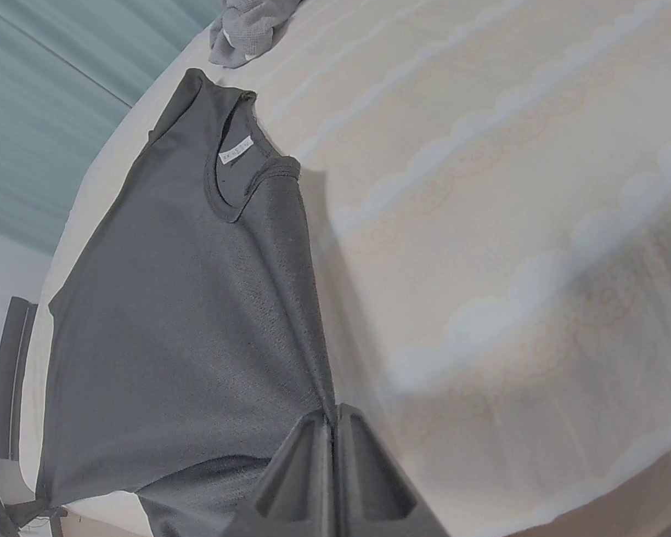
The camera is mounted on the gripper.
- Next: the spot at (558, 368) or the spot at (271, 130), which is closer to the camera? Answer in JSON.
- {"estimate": "spot at (558, 368)"}
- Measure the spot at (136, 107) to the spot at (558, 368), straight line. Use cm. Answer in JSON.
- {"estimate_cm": 141.3}
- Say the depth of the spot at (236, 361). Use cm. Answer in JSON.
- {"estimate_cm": 13.6}
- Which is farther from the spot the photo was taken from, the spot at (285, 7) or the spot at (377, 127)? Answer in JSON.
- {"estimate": "spot at (285, 7)"}
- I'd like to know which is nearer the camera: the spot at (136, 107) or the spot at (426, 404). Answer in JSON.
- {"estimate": "spot at (426, 404)"}
